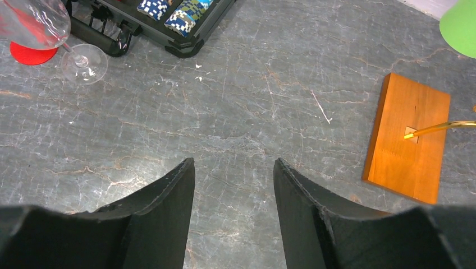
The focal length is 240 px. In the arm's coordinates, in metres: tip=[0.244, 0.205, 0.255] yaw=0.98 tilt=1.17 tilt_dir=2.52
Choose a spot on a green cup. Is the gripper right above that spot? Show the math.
Green cup: at (458, 19)
Where the gripper would land: (222, 188)
Offset right in the image ≈ 0.263 m
Offset up in the image ≈ 0.180 m
Image right, in the arm's axes = (cos(yaw), sin(yaw)) = (cos(0.98), sin(0.98)) = (0.557, 0.830)
Image up, in the arm's axes = (-sin(yaw), cos(yaw)) = (-0.830, 0.557)
Move = offset right × image right + offset up × image up = 0.263 × (0.557, 0.830) + 0.180 × (-0.830, 0.557) = (-0.003, 0.319) m
New position = tip + move = (0.244, 0.205) + (-0.003, 0.319) = (0.241, 0.524) m
Distance to move = √((-0.003)² + 0.319²) = 0.319 m
Lined up (within 0.02 m)? 0.319 ≥ 0.02, so no
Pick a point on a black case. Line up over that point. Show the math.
Black case: at (118, 11)
Where the gripper would land: (222, 188)
Offset right in the image ≈ -0.174 m
Offset up in the image ≈ 0.272 m
Image right, in the arm's axes = (cos(yaw), sin(yaw)) = (cos(0.98), sin(0.98)) = (0.557, 0.830)
Image up, in the arm's axes = (-sin(yaw), cos(yaw)) = (-0.830, 0.557)
Move = offset right × image right + offset up × image up = -0.174 × (0.557, 0.830) + 0.272 × (-0.830, 0.557) = (-0.323, 0.007) m
New position = tip + move = (0.244, 0.205) + (-0.323, 0.007) = (-0.079, 0.212) m
Distance to move = √((-0.323)² + 0.007²) = 0.323 m
Lined up before the move (within 0.02 m)? 0.323 ≥ 0.02, so no
